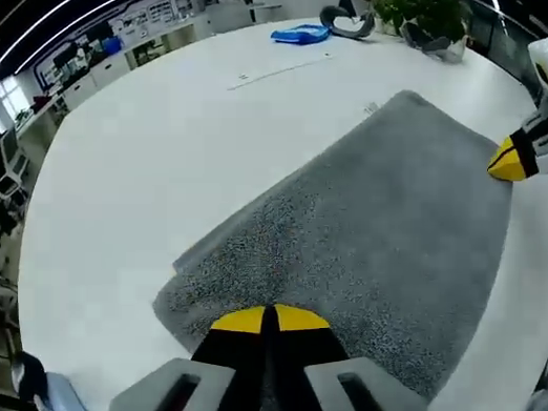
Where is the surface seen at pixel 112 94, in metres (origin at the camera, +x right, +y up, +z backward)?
(-0.477, 0.326, -0.466)

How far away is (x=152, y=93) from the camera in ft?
1.226

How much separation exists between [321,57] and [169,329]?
49.8 cm

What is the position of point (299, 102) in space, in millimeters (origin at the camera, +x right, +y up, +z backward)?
(33, 133, -266)

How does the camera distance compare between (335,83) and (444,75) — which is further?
(444,75)

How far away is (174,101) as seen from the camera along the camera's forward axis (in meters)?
0.321

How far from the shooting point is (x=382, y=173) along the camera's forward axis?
0.515 feet

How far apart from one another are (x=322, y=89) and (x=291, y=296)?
0.282 meters

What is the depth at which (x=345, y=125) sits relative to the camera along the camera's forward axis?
23.0 centimetres

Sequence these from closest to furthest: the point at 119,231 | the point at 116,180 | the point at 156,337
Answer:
the point at 156,337 < the point at 119,231 < the point at 116,180

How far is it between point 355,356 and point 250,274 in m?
0.078

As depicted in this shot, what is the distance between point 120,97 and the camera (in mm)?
421

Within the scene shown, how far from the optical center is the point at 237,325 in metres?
0.087

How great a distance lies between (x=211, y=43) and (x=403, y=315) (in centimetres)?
83.4

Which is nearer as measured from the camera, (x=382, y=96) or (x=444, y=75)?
(x=382, y=96)

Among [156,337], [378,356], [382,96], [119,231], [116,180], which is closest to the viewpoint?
[378,356]

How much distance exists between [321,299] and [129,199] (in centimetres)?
20.7

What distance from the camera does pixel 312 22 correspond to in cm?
71.7

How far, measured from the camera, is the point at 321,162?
0.170 m

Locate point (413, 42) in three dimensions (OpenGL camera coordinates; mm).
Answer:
(460, 543, -479)

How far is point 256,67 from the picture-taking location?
364 mm

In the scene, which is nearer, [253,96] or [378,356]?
[378,356]

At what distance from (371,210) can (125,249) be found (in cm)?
20.5
